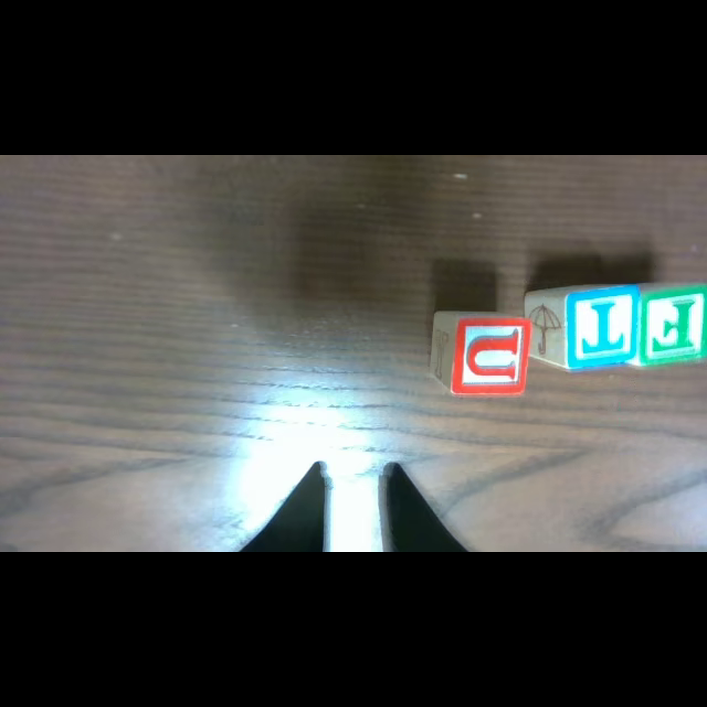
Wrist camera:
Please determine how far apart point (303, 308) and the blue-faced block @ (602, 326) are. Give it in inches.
approx. 4.7 inches

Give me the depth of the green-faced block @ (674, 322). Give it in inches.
approx. 5.4 inches

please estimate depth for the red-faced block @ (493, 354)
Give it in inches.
approx. 5.3 inches

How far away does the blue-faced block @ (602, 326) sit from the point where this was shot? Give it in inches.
approx. 5.3 inches

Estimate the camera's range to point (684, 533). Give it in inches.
approx. 7.7 inches

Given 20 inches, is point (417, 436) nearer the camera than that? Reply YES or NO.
YES

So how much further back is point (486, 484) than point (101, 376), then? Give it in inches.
approx. 1.0 inches

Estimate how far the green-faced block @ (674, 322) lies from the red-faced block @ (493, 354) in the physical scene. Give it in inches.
approx. 2.9 inches

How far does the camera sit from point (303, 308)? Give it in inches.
approx. 6.1 inches

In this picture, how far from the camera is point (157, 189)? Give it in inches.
approx. 5.6 inches

